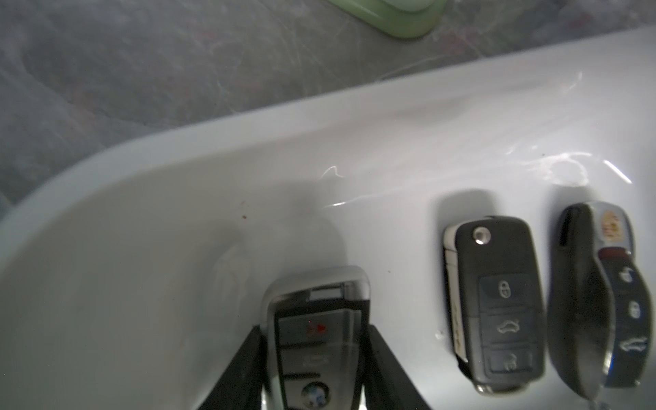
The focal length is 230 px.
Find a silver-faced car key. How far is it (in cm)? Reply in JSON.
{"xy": [315, 305], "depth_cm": 7.5}
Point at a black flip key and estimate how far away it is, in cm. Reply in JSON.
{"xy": [495, 294], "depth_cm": 9.0}
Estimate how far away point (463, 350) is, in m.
0.091
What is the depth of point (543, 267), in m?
0.107
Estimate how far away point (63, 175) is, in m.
0.098
